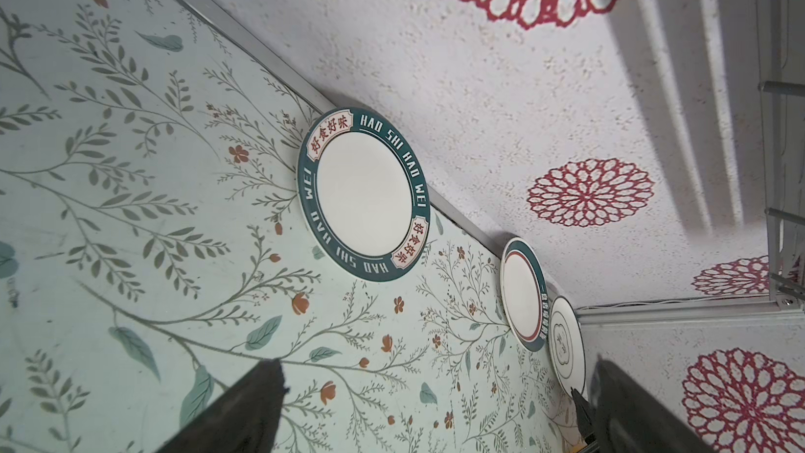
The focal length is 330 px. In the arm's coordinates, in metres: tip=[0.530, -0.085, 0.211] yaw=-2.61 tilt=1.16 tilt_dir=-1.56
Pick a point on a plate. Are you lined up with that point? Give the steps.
Plate: pixel (360, 178)
Going straight down, the gripper lands at: (191, 371)
Error right in the picture ≈ 0.110 m
Error up in the picture ≈ 0.175 m
Picture right, in the arm's axes = (cos(yaw), sin(yaw)) = (cos(-2.61), sin(-2.61)) = (-0.862, -0.507)
Picture up, in the arm's axes = (-sin(yaw), cos(yaw)) = (0.507, -0.862)
Move = error right × picture right + error up × picture up = 0.110 × (-0.862, -0.507) + 0.175 × (0.507, -0.862) = (-0.006, -0.207) m
Target = tip + move = (0.530, -0.085) + (-0.006, -0.207) = (0.524, -0.292) m
Distance to move = √((-0.006)² + (-0.207)²) = 0.207 m
Lined up (within 0.02 m)? 0.207 ≥ 0.02, so no
